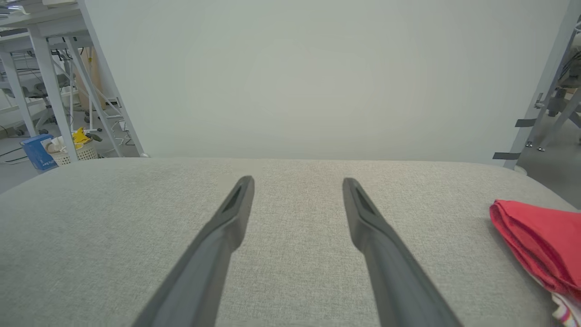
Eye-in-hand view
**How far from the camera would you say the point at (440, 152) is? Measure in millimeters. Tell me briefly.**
The z-distance from the camera to the point at (440, 152) is 598 millimeters.

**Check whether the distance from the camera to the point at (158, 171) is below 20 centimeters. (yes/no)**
No

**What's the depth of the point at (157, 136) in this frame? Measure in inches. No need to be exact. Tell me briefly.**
The point at (157, 136) is at a depth of 31 inches.

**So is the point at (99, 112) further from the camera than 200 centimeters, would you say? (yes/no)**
No

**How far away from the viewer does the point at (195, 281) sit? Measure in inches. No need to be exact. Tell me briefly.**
The point at (195, 281) appears at a camera distance of 2 inches.

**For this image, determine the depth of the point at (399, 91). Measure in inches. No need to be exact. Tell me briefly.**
Relative to the camera, the point at (399, 91) sits at a depth of 21 inches.

